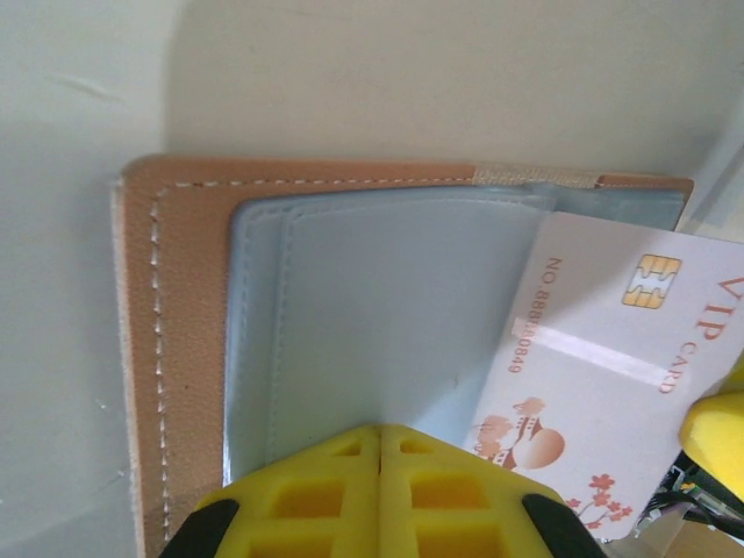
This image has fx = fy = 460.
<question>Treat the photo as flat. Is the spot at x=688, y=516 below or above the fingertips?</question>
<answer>Below</answer>
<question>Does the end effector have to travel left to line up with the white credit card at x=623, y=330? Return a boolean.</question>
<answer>False</answer>
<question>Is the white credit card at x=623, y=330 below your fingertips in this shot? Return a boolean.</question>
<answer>False</answer>
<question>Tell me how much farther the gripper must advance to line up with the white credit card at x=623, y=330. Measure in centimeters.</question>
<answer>About 1.5 cm</answer>
